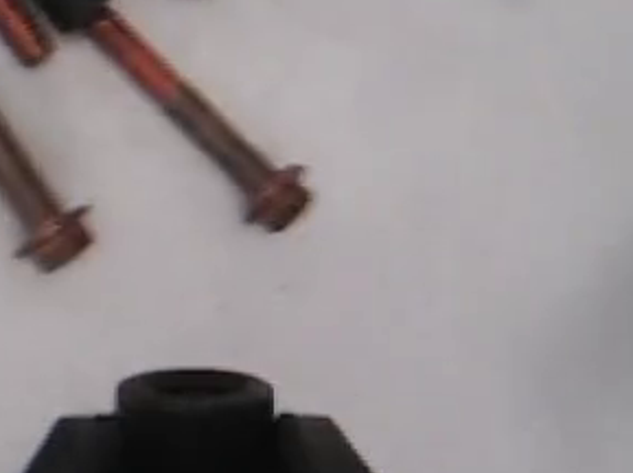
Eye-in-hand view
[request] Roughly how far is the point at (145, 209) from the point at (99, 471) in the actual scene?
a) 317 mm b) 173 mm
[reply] b)
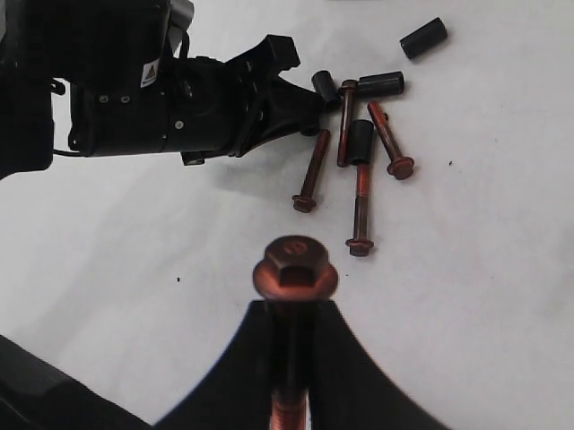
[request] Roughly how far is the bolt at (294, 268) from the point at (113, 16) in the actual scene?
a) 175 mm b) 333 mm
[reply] a)
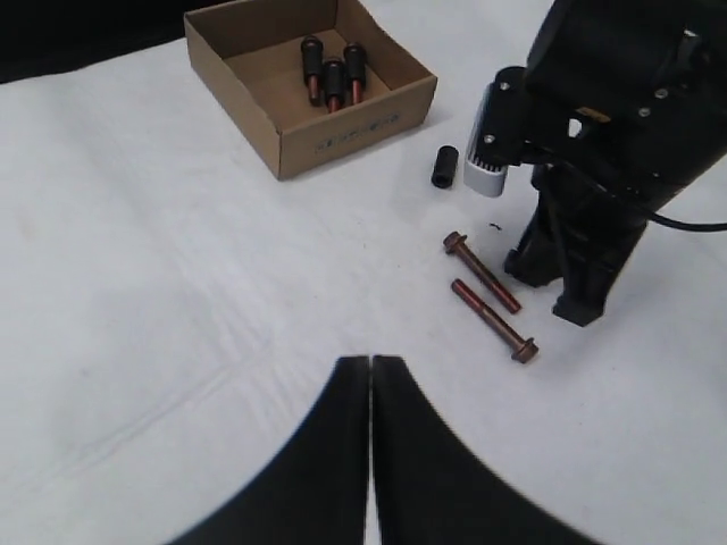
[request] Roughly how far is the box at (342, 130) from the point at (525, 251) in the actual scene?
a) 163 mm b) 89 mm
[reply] a)
